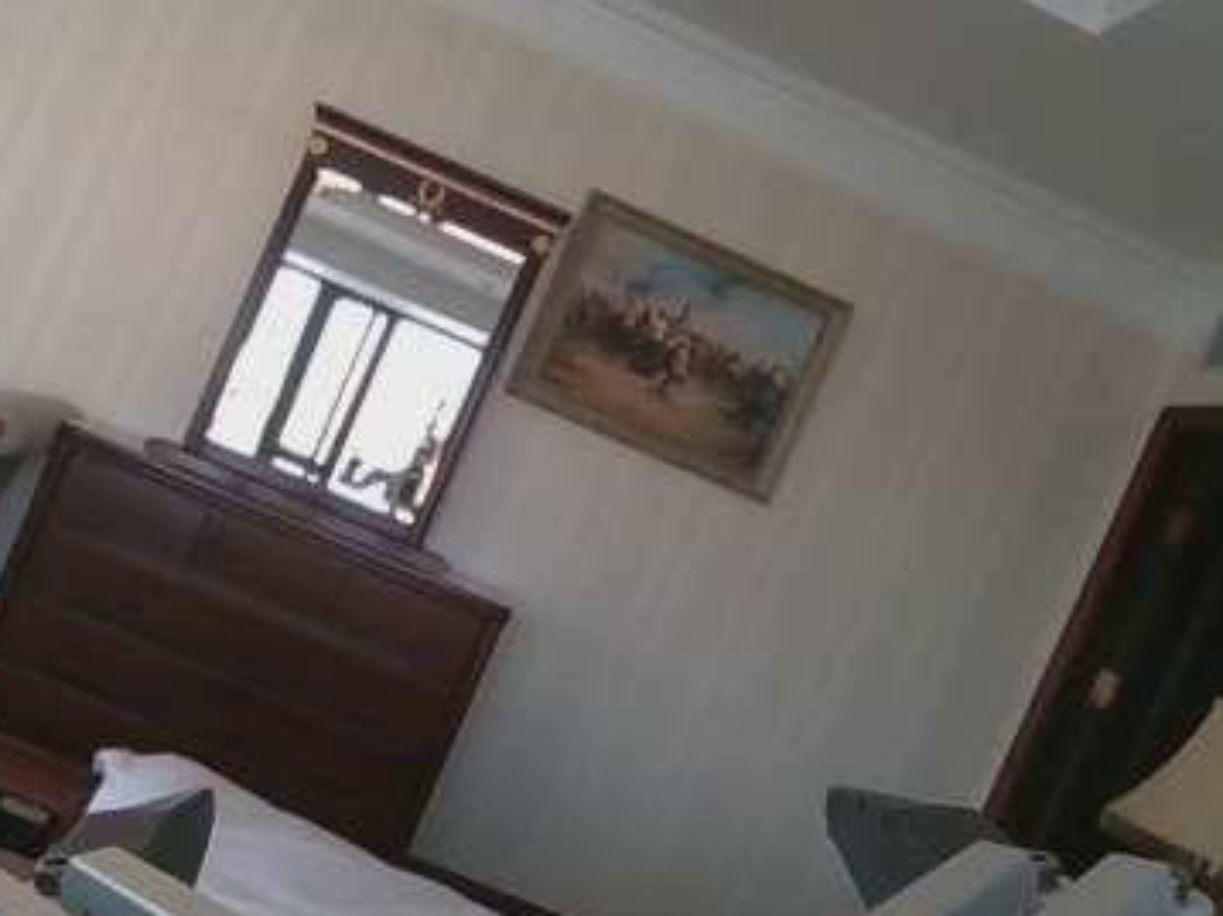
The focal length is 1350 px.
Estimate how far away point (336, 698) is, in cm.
326.2
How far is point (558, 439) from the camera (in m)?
3.750
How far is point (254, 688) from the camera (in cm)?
324.4
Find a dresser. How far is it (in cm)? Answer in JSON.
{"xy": [175, 610], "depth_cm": 322.0}
